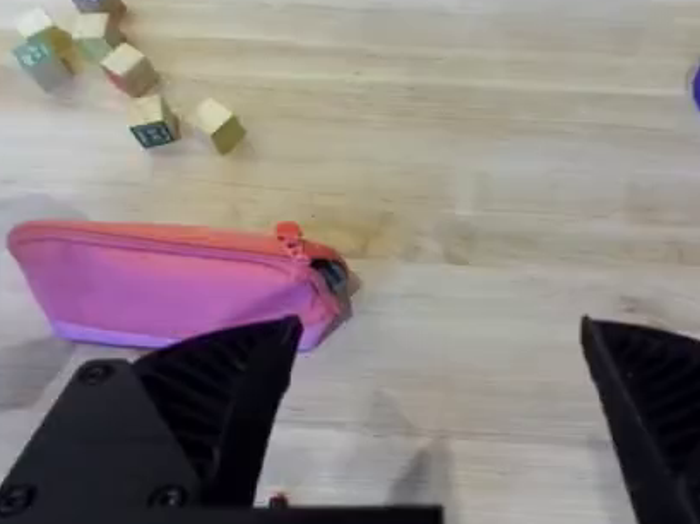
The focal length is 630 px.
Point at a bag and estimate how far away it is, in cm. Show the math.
Location: (141, 285)
Endpoints: (29, 283), (346, 286)
Size in the image = sqrt((346 - 29)^2 + (286 - 283)^2) = 317 px
True size ≈ 22.0 cm
Depth = focal length * true size / size in the image = 630 * 22.0 / 317 = 43.7 cm
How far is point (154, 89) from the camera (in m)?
0.584
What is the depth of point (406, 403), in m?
0.460
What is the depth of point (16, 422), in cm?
45.7
